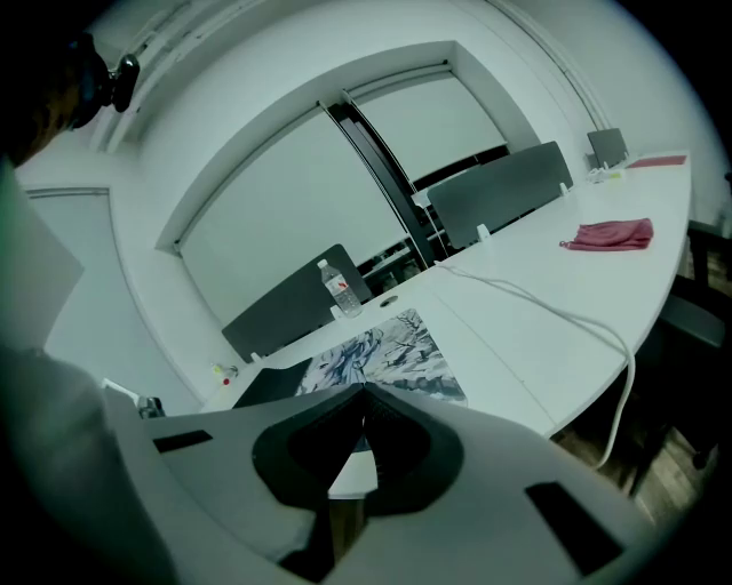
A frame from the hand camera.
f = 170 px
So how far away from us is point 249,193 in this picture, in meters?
0.726 meters.
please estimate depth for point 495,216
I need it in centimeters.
53.8 centimeters.
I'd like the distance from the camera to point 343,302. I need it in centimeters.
59.5 centimeters.
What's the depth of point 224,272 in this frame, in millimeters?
846 millimeters.
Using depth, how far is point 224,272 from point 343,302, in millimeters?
812 millimeters.
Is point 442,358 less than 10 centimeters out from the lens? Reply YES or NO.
NO.
